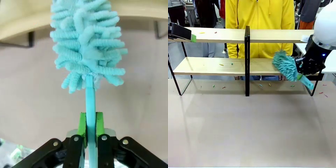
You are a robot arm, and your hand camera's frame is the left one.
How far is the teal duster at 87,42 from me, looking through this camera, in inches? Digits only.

4.1

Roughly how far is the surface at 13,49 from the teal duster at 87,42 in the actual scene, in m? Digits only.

0.424

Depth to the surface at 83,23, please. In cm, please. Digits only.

10.4

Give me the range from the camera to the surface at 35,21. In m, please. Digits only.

0.209

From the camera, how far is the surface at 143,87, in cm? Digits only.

33.3

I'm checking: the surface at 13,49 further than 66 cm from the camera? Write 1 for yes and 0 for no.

0

